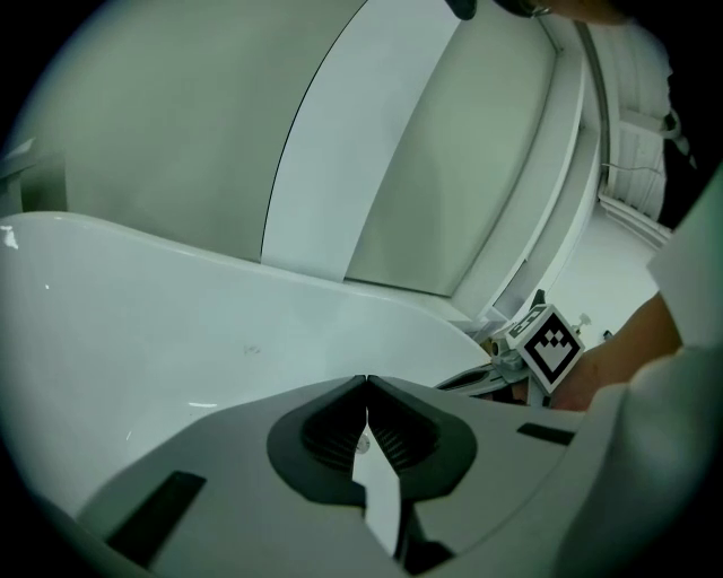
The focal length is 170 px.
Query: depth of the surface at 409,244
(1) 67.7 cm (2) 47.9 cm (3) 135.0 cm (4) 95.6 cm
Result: (1) 67.7 cm
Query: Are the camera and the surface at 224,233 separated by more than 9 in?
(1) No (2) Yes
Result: (2) Yes
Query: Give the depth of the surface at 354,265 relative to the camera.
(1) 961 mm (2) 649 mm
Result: (2) 649 mm
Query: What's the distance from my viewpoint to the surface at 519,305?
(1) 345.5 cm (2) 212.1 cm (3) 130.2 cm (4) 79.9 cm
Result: (3) 130.2 cm
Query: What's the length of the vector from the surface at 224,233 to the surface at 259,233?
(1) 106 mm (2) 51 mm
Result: (1) 106 mm
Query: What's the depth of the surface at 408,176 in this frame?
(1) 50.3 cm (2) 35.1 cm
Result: (1) 50.3 cm
